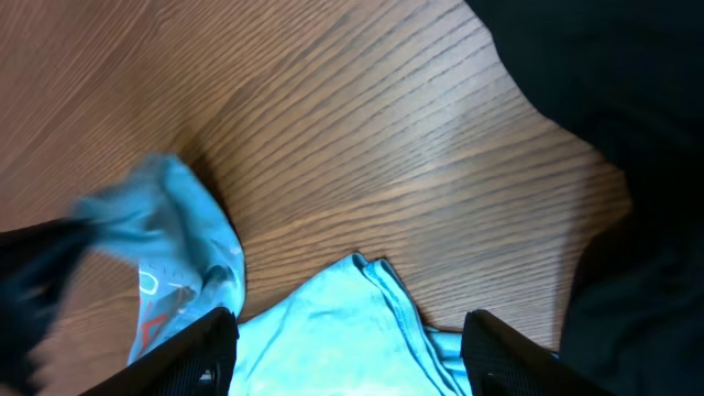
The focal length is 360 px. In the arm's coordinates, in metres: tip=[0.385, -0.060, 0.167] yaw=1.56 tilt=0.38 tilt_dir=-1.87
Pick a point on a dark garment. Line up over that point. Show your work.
Dark garment: at (602, 56)
Where the gripper would land: (440, 172)
Error right in the image ≈ 0.078 m
Error up in the image ≈ 0.074 m
Image right, in the arm's axes = (cos(yaw), sin(yaw)) = (cos(1.56), sin(1.56)) = (0.011, 1.000)
Image up, in the arm's axes = (-sin(yaw), cos(yaw)) = (-1.000, 0.011)
Move = error right × image right + error up × image up = 0.078 × (0.011, 1.000) + 0.074 × (-1.000, 0.011) = (-0.073, 0.079) m
New position = tip + move = (0.385, -0.060) + (-0.073, 0.079) = (0.312, 0.019) m
Length of the move = √((-0.073)² + 0.079²) = 0.108 m
Lined up before moving (within 0.02 m)? 0.108 ≥ 0.02, so no
